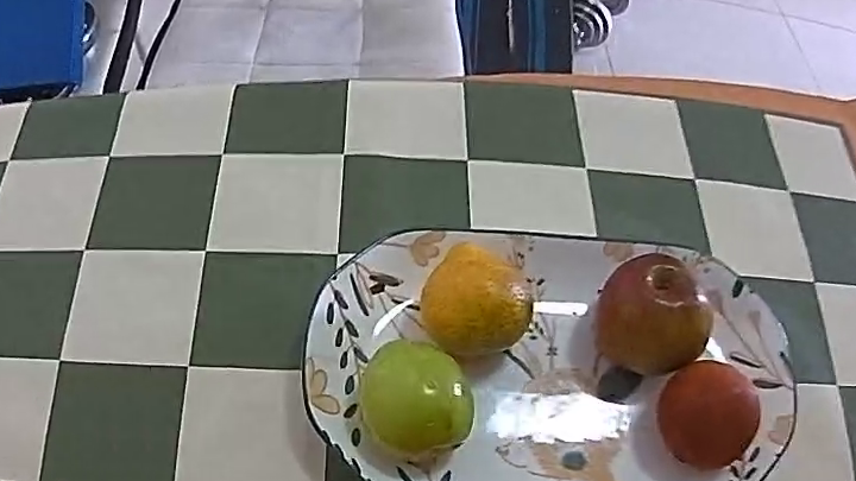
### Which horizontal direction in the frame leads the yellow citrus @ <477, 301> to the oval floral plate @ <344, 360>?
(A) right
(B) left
B

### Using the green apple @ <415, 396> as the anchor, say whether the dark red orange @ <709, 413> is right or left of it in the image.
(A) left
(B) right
B

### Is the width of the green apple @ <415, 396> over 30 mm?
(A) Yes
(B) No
A

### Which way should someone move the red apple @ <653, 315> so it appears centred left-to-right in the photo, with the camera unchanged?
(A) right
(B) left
B

